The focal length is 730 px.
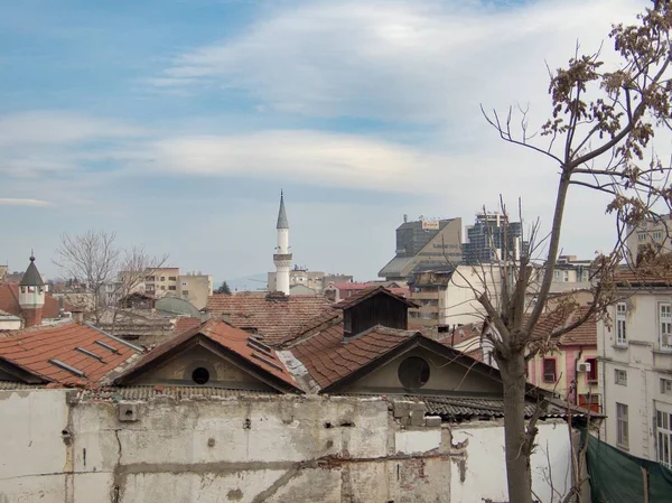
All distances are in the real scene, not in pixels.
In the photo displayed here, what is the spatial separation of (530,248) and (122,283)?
121 ft

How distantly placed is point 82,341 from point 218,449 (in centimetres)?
775

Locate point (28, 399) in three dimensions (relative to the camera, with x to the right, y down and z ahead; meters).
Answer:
(-5.42, 2.60, 12.95)

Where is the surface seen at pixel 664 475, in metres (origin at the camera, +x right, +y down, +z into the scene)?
(5.35, 3.64, 11.95)

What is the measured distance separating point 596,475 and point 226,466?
22.1 feet

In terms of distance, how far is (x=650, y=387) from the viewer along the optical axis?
22719 millimetres

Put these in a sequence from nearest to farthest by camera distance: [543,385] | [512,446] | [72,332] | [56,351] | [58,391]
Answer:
[512,446] → [58,391] → [56,351] → [72,332] → [543,385]

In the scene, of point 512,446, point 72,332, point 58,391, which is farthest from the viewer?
point 72,332

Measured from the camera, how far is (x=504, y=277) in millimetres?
7590

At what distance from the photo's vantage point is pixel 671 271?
26.1 ft

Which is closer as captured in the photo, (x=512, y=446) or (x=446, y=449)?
(x=512, y=446)

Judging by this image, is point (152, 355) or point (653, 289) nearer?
point (152, 355)

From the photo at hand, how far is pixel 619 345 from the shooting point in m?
24.3

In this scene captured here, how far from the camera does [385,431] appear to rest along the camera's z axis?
1361cm

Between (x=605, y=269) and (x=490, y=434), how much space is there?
275 inches

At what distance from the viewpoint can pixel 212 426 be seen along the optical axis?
43.7 ft

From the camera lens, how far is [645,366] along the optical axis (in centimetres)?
2295

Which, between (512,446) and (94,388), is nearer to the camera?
(512,446)

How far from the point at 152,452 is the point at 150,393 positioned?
1293 mm

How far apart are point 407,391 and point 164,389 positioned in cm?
491

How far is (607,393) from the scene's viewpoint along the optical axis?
25.0 meters

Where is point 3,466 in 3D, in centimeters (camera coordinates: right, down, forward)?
(-581, 376, 1286)

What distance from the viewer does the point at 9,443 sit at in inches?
506
